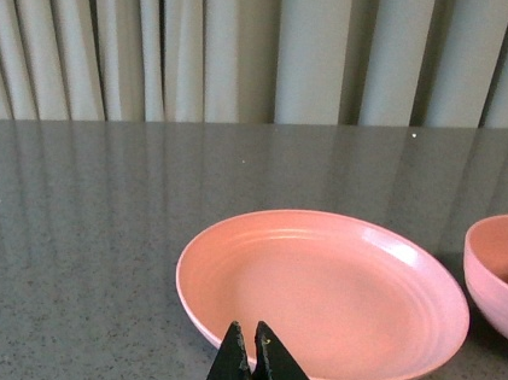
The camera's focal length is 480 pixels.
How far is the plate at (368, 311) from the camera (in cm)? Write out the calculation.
True span ≈ 18.8 cm
Edges: (185, 249), (459, 348)
Span in the image = √((459 − 185)² + (348 − 249)²) = 291 px
Distance = focal length × true span ÷ span in the image = 480 × 18.8 ÷ 291 = 31.0 cm
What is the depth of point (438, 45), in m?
0.68
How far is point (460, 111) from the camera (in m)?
0.71
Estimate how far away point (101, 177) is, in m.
0.55
